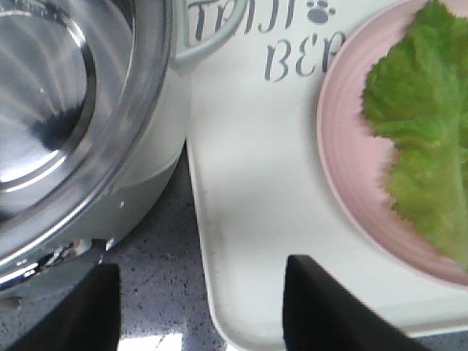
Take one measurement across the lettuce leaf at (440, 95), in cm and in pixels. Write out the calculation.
Physical size: about 16.3 cm
Endpoints: (440, 1), (440, 250)
Size in pixels = 250 - 1 = 249 px
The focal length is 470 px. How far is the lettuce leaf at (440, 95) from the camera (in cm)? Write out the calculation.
Depth = focal length * physical size / size in pixels = 470 * 16.3 / 249 = 30.8 cm
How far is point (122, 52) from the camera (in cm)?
28.0
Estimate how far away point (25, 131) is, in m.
0.315
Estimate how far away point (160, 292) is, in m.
0.307
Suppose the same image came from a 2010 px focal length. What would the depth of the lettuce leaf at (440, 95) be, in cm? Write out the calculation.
Depth = focal length * physical size / size in pixels = 2010 * 16.3 / 249 = 131.6 cm
